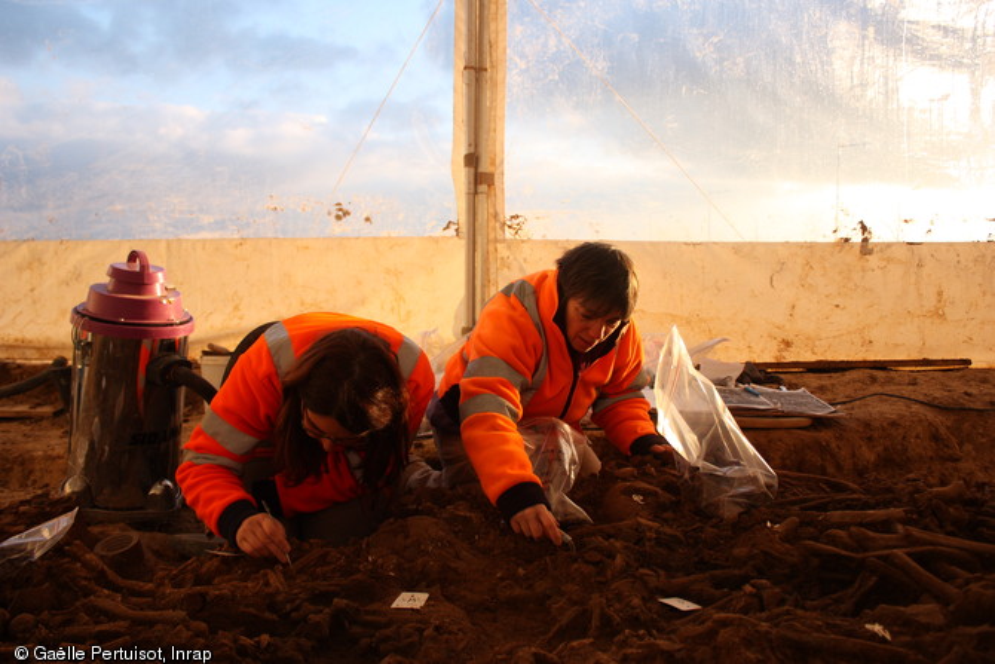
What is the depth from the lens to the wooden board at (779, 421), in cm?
343.0
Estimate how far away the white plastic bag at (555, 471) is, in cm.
236.9
